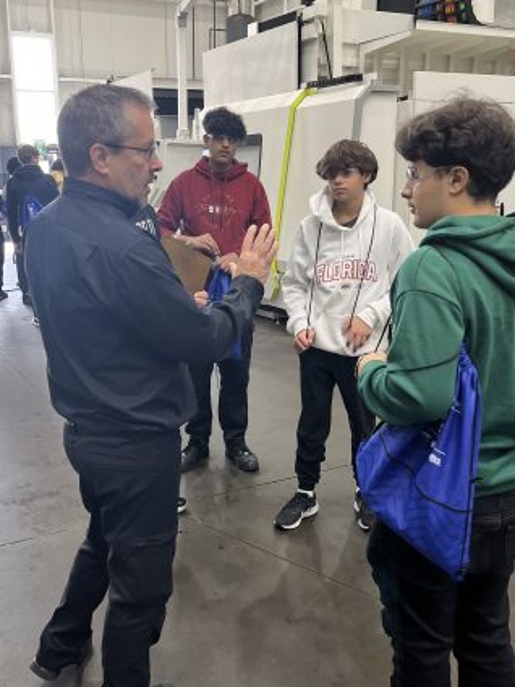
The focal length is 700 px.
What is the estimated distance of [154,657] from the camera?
214 cm

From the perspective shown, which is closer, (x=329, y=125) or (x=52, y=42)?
(x=329, y=125)

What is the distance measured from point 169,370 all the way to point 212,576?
1225 millimetres

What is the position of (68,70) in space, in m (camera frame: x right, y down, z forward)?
(-3.39, -4.90, 12.43)

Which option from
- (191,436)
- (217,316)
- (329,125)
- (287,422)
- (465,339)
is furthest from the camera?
(329,125)

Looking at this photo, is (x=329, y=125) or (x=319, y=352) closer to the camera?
(x=319, y=352)

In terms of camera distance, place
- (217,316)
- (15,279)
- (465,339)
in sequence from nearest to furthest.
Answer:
(465,339) → (217,316) → (15,279)

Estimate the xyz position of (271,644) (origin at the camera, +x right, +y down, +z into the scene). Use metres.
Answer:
(0.04, 0.94, 2.20)

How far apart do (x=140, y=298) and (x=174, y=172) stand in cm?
628

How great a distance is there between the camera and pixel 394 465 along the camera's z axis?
1.36m

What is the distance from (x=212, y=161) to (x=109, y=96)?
1.73m

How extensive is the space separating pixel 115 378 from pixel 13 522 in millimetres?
1695

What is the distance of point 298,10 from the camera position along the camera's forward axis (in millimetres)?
6230

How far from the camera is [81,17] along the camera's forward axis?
40.9 feet

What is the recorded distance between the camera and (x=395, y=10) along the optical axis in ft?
20.1

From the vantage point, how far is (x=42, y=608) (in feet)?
7.72

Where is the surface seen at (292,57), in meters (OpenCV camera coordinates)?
(0.31, -2.57, 6.35)

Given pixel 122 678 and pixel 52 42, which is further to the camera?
pixel 52 42

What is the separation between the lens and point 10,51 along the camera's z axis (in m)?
11.8

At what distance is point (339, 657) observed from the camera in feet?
7.02

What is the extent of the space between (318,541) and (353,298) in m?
0.99

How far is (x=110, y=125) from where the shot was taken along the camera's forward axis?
1543 mm

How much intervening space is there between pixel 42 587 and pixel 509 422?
1841mm
